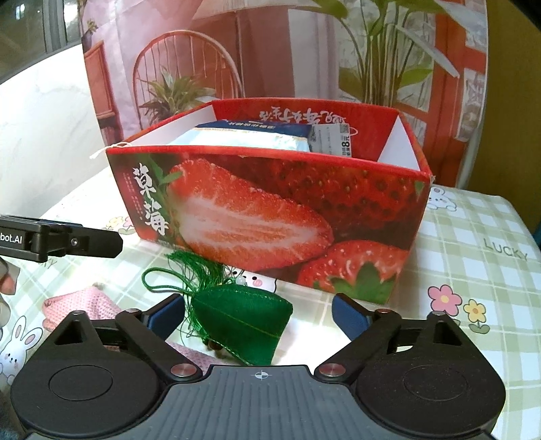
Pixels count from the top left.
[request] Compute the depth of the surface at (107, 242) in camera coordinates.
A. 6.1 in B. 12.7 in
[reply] A. 6.1 in
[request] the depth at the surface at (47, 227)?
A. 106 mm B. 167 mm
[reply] A. 106 mm
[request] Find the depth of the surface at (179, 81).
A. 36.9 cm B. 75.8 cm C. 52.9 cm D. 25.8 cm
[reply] C. 52.9 cm
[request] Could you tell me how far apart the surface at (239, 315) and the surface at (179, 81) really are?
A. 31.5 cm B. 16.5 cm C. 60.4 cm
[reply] C. 60.4 cm
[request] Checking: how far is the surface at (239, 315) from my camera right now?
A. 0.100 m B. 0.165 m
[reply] B. 0.165 m
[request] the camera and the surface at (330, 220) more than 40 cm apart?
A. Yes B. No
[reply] B. No
